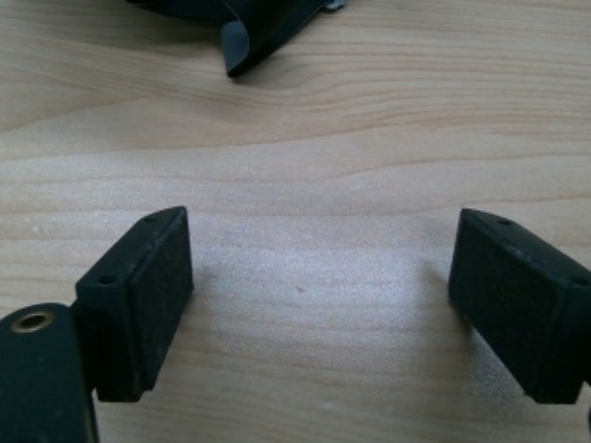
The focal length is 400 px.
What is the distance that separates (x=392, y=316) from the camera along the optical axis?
4.18 inches

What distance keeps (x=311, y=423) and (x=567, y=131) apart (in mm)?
126

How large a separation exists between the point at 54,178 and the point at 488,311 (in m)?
0.12

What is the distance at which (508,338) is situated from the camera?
7.5 cm

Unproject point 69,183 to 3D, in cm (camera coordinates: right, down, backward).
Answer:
(-7.0, -1.2, -12.2)

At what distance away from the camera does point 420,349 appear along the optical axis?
102 mm

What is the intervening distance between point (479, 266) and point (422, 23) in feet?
0.39

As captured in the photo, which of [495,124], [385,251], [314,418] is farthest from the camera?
[495,124]

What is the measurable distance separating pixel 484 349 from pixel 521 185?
55 mm

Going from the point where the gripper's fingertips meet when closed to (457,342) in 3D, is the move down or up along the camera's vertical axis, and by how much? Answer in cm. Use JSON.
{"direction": "down", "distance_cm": 2.5}

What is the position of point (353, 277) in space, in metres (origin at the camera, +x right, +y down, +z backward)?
(0.016, 0.015, -0.111)

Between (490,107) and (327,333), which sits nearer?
(327,333)

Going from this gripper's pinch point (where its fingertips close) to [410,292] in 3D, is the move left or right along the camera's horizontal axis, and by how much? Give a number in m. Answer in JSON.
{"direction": "right", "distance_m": 0.024}

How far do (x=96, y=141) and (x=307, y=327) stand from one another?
9.0cm

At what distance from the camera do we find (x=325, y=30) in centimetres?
15.6

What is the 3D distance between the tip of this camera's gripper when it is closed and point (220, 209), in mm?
32

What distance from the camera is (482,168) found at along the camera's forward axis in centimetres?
12.9

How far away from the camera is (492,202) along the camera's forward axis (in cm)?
12.3

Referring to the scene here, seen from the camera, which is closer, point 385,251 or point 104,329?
point 104,329

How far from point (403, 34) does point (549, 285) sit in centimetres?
12.4

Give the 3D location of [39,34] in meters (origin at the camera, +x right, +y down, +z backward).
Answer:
(-0.098, -0.072, -0.151)

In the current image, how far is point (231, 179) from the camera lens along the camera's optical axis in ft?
0.41

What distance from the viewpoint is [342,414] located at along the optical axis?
9.5 cm

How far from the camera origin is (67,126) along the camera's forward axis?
132mm

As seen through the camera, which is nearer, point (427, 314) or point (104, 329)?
point (104, 329)

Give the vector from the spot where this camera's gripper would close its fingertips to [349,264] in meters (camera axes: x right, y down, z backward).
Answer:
(0.008, 0.006, 0.000)

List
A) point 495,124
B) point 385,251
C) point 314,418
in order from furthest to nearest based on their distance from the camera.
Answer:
1. point 495,124
2. point 385,251
3. point 314,418
